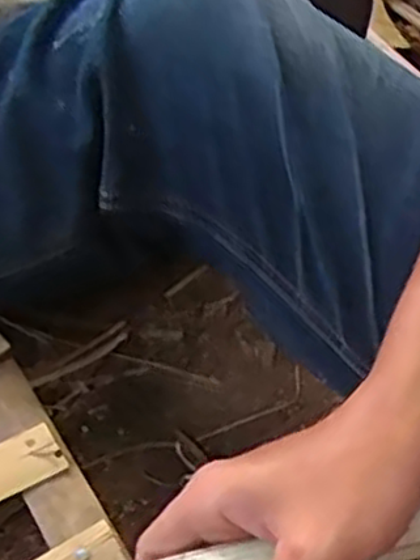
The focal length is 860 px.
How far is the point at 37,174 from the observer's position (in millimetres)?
490

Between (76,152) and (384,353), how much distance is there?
8.60 inches

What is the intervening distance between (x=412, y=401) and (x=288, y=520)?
0.225 ft

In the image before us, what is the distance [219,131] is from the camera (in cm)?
46.0

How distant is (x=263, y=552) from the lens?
32.6 centimetres

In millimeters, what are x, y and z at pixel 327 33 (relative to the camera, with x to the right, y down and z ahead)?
(63, -130, 469)

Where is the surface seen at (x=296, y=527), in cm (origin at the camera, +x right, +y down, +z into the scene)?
(3.2, 9.1, 30.4)

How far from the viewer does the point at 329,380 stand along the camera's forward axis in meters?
0.477

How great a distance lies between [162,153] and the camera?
0.467 meters

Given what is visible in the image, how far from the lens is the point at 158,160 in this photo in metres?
0.467

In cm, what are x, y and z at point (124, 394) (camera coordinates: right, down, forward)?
(-6.1, 8.3, 61.9)

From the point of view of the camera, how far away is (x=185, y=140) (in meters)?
0.464

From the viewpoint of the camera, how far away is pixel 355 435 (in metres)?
0.325

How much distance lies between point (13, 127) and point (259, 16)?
145 millimetres

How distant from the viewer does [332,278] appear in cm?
43.6

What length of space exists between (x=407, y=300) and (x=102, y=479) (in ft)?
0.956

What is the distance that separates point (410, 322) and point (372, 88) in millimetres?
161

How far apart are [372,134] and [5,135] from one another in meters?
0.197
